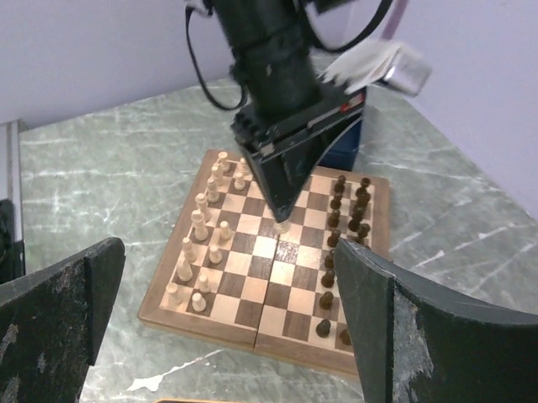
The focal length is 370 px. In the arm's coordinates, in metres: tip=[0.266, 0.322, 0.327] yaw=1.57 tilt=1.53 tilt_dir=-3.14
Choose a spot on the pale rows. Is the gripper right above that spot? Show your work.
Pale rows: at (203, 228)
Going straight down, the gripper lands at: (239, 395)
Gap right in the picture ≈ -0.048 m
Gap up in the picture ≈ 0.190 m
Picture right, in the arm's axes = (cos(yaw), sin(yaw)) = (cos(1.57), sin(1.57)) = (0.001, 1.000)
Picture up, in the arm's axes = (-sin(yaw), cos(yaw)) = (-1.000, 0.001)
Move = gap right × picture right + gap up × picture up = -0.048 × (0.001, 1.000) + 0.190 × (-1.000, 0.001) = (-0.190, -0.048) m
Goal = tip + move = (0.266, 0.322) + (-0.190, -0.048) = (0.076, 0.274) m
Length of the move = √((-0.190)² + (-0.048)²) = 0.196 m
Lined up (within 0.02 m)? 0.196 ≥ 0.02, so no
